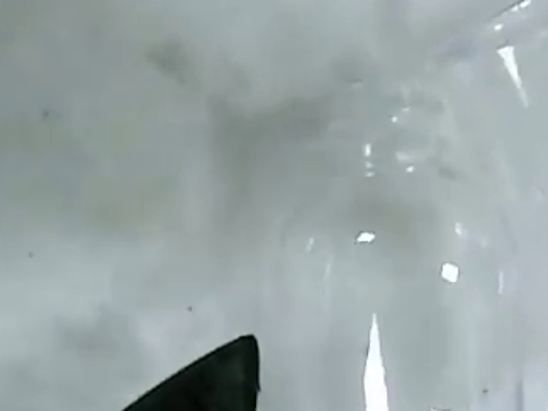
> Estimate the camera's range to the surface at [314, 58].
Around 15.6 centimeters.
> Range to the surface at [55, 121]?
About 15.2 centimeters.
> Tell me the distance from the viewpoint to the surface at [392, 225].
Depth: 16.0 centimeters.
> From the camera's point of view, how much farther is the surface at [21, 206] than the surface at [246, 374]?
It's 2.6 centimeters deeper.
> Does the surface at [63, 43] sit beyond the 9 centimeters mark from the camera?
Yes.
> Quick one: depth of the surface at [106, 398]?
It's roughly 15.7 centimeters from the lens.
> If you stretched a string from the surface at [21, 206] straight to the surface at [106, 398], how long would it be?
About 4.2 centimeters apart.
